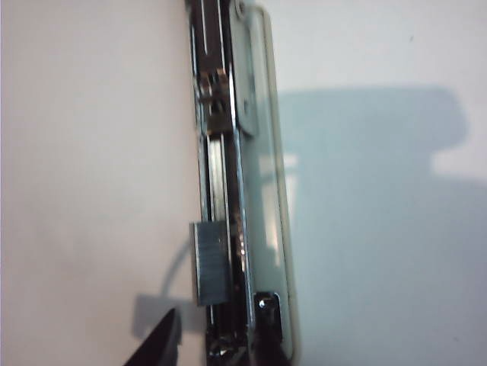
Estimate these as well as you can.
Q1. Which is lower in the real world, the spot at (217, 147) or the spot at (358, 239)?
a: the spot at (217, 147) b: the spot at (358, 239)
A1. b

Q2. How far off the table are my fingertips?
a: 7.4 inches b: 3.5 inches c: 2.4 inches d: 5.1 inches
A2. c

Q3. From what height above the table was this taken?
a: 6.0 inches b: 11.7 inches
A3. a

